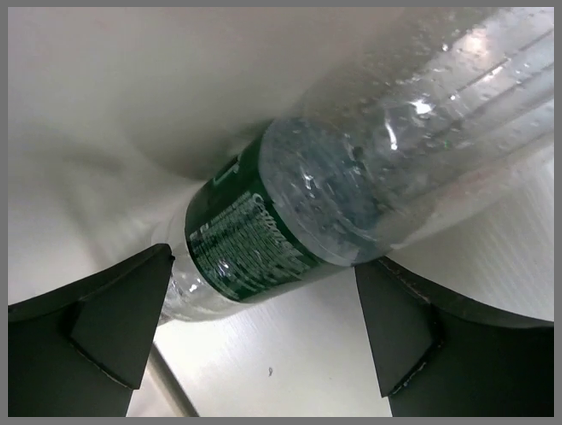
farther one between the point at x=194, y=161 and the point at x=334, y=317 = the point at x=194, y=161
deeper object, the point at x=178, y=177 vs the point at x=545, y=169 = the point at x=178, y=177
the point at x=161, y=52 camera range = 185 millimetres
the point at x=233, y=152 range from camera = 182 millimetres
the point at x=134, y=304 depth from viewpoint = 113 millimetres
